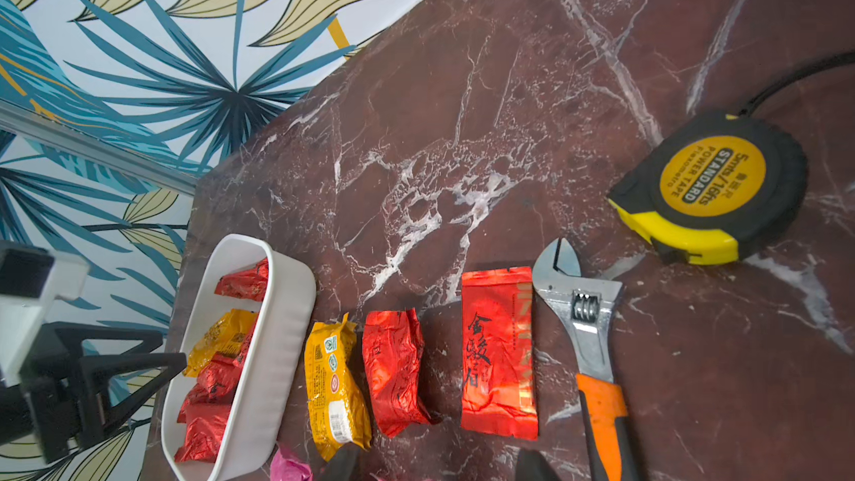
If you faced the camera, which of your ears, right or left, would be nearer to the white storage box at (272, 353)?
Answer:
right
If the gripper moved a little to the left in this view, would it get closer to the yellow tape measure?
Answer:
no
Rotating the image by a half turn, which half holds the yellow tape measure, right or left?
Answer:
left
